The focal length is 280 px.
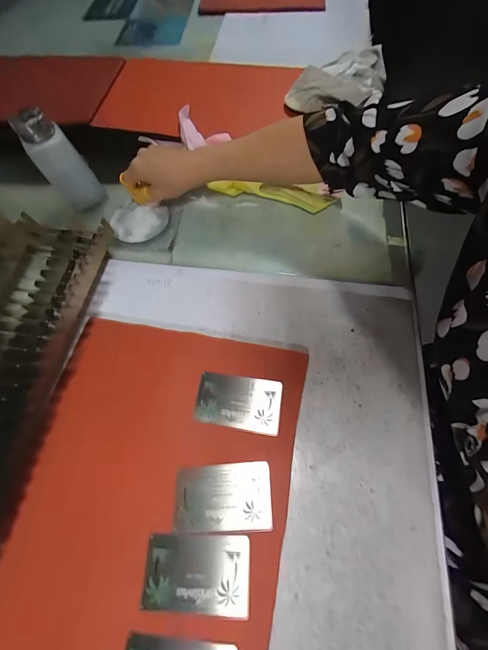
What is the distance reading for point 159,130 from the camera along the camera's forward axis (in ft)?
2.40

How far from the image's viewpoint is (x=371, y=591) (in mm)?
250

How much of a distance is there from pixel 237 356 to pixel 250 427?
2.89 inches

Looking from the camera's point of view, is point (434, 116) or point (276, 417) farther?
point (276, 417)

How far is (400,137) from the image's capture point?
0.23 meters

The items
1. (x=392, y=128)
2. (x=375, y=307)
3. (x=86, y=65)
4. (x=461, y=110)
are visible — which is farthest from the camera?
(x=86, y=65)

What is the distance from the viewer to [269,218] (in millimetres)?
397

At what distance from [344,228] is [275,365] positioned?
8.62 inches

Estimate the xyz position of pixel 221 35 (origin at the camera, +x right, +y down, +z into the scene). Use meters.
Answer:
(-0.057, -0.735, 0.645)

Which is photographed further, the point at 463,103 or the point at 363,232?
the point at 363,232

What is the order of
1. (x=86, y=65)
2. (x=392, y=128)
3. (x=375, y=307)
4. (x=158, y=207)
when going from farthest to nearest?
(x=86, y=65), (x=158, y=207), (x=375, y=307), (x=392, y=128)

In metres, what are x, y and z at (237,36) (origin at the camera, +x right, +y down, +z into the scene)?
(-0.017, -0.734, 0.644)

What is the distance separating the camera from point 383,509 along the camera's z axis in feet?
0.87

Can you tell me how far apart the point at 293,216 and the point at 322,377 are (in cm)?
22.9

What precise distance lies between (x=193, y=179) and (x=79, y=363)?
0.26 m

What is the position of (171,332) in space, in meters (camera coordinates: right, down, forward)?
(-0.083, 0.006, 0.342)

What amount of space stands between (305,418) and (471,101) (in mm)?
302

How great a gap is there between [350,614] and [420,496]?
107mm

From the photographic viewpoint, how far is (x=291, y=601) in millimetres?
255

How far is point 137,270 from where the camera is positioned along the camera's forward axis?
38.0cm

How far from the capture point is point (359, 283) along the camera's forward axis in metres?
0.34

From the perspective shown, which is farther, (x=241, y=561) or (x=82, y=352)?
(x=82, y=352)

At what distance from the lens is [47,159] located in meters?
0.35
